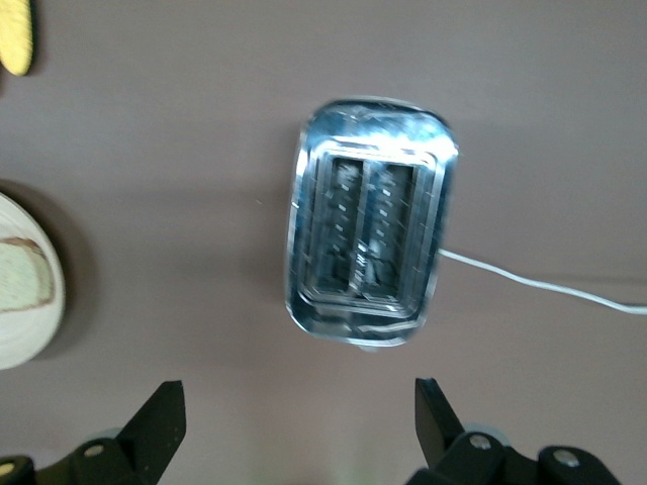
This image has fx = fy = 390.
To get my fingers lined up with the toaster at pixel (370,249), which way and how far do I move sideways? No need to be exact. Looks like 6 cm to the right.
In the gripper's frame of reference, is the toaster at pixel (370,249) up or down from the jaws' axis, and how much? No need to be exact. Go 3 cm up.
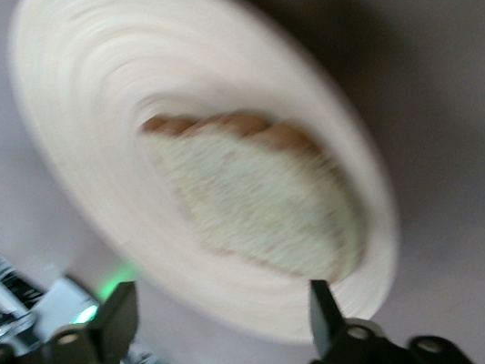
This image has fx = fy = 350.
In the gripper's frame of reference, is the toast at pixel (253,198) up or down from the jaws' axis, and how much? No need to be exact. Go 3 cm up.
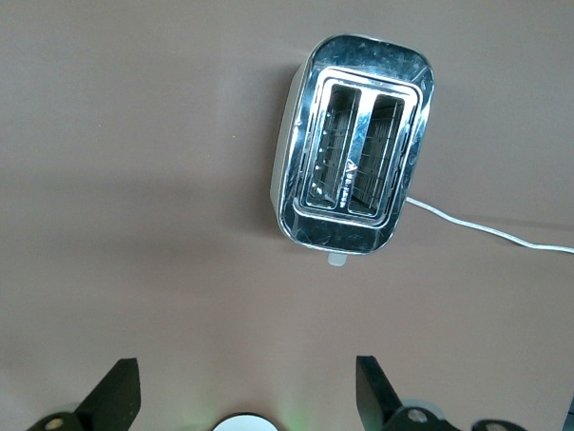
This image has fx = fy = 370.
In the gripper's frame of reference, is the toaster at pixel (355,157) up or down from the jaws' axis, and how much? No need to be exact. Go 11 cm up.
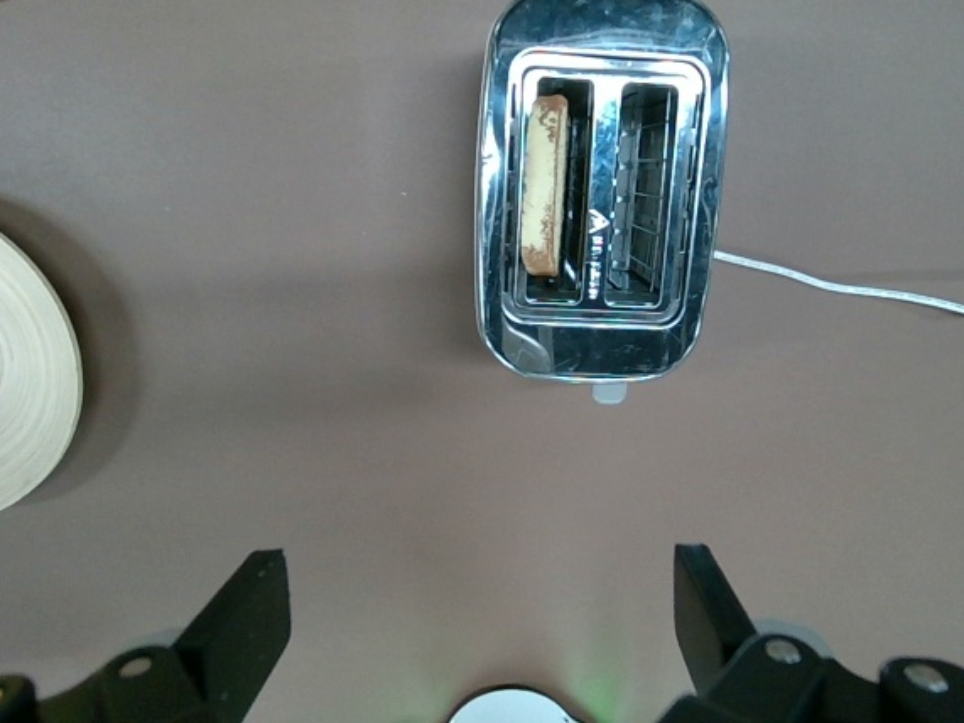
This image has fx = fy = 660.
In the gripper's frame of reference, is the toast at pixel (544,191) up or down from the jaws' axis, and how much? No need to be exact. Go 11 cm up.
